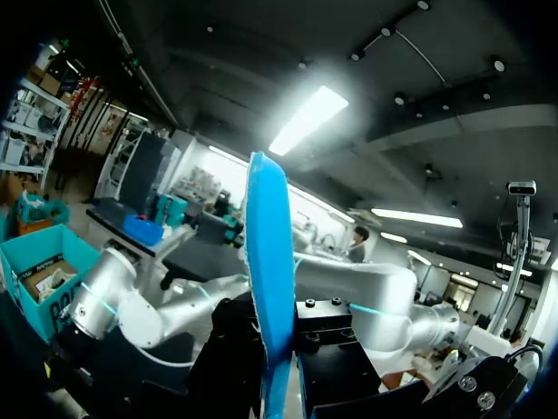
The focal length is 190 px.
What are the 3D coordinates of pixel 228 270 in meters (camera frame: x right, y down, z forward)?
(-0.447, 0.531, 1.589)

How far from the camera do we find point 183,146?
200.58 inches

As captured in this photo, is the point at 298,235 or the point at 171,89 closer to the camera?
the point at 298,235

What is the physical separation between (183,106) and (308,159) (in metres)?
3.658

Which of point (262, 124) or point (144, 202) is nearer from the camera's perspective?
point (144, 202)

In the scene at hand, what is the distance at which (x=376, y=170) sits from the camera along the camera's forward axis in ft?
11.604

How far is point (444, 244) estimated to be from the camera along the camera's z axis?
439.8cm

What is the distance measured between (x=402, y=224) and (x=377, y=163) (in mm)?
2731

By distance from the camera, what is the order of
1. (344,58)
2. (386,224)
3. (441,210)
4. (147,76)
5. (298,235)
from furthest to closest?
(386,224) > (441,210) > (147,76) > (344,58) > (298,235)

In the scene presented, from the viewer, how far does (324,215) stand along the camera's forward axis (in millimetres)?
5440

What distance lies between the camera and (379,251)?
514.2 centimetres

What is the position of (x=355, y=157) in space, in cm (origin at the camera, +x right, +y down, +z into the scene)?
(144.2, -98.9, 336.2)

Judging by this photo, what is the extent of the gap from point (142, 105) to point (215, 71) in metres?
2.770

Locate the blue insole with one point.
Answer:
(268, 264)

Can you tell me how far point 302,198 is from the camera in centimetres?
545.5

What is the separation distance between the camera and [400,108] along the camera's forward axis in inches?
75.78

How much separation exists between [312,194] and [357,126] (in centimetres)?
278.6

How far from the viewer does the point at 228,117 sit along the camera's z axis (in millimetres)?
4516
